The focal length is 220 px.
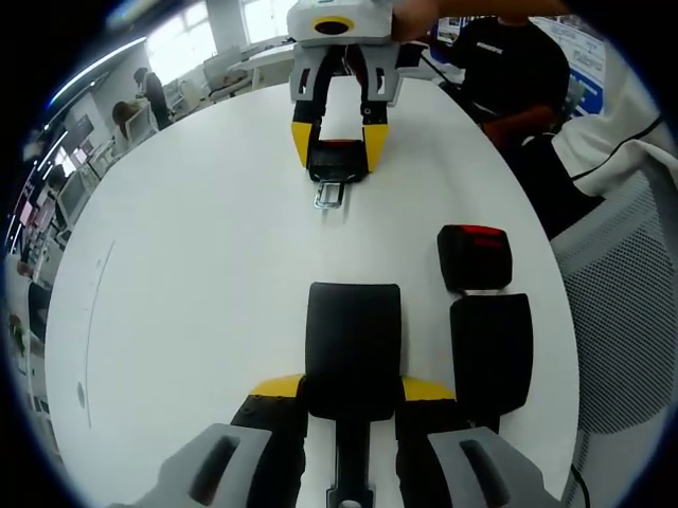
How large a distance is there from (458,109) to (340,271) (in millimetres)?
374

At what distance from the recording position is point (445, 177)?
19.8 centimetres

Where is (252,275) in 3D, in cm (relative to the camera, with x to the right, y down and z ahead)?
(-7.1, 0.3, 15.8)

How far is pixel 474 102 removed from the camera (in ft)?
1.923

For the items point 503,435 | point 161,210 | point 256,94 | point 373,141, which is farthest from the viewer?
point 256,94

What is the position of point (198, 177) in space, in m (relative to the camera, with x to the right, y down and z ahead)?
(-0.192, -0.122, 0.224)

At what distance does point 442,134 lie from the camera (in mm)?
237

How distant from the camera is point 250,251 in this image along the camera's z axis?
0.168 metres

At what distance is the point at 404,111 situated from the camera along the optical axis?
0.879 ft

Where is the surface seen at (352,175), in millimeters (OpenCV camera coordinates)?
(4, -85, 185)

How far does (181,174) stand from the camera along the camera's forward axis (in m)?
0.236

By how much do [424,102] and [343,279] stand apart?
0.357 m

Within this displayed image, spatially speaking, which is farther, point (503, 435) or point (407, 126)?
point (407, 126)

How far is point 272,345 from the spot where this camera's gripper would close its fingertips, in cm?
5.7

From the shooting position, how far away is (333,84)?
1.140ft

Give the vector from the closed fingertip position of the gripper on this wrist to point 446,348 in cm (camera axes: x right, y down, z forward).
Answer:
(6.0, -0.9, 1.4)

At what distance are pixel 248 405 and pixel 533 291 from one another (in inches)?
8.28

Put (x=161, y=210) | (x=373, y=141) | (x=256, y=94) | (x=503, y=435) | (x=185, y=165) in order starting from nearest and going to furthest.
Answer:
(x=503, y=435) < (x=373, y=141) < (x=161, y=210) < (x=185, y=165) < (x=256, y=94)

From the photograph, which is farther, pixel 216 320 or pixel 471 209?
pixel 471 209

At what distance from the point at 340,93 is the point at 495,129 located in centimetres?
51.0

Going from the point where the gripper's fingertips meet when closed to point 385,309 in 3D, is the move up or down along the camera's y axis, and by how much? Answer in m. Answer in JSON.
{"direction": "up", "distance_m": 0.040}

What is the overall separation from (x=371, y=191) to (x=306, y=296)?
10.9 centimetres

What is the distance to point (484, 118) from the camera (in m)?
0.535

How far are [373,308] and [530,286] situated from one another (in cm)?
14.5

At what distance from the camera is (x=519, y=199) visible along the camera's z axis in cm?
18.5

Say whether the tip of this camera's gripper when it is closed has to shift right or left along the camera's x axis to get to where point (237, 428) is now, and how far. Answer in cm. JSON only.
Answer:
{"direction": "left", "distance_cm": 4.0}

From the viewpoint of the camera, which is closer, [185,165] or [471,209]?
[471,209]
